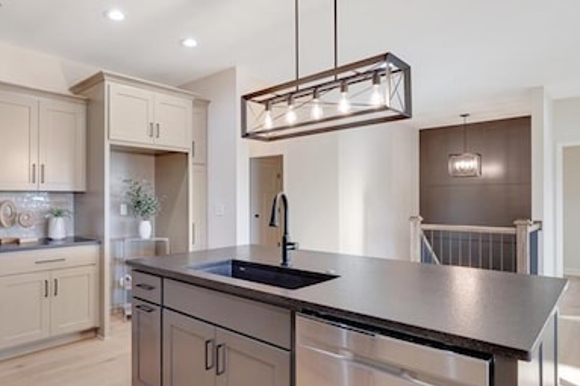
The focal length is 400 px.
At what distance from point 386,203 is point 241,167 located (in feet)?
12.4

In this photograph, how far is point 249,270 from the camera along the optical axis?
238 centimetres

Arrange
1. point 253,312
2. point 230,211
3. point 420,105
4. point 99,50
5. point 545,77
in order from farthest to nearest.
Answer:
point 420,105
point 545,77
point 230,211
point 99,50
point 253,312

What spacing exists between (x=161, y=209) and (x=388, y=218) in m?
4.29

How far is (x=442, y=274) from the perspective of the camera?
2.13m

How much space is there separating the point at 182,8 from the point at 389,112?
1.72 meters

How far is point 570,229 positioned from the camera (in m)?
7.67

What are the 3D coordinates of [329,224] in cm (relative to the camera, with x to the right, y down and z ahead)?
(48, 44, 563)

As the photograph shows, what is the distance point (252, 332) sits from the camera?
170 centimetres

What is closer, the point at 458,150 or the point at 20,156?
the point at 20,156

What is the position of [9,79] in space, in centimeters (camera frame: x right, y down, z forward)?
(-256, -104, 326)

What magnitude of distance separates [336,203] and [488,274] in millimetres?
3497

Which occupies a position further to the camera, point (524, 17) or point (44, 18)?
point (524, 17)

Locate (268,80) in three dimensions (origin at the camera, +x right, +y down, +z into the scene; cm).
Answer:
(-29, -131, 473)

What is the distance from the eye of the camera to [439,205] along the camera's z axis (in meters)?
8.23

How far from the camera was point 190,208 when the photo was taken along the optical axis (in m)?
4.12

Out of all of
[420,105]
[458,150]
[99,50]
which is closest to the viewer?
[99,50]

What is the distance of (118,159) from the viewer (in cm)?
407

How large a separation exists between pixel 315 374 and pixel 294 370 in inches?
4.6

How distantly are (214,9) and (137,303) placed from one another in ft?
7.15

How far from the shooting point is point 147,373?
2.21 meters

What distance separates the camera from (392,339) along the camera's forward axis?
4.35ft

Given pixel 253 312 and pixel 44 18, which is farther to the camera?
pixel 44 18
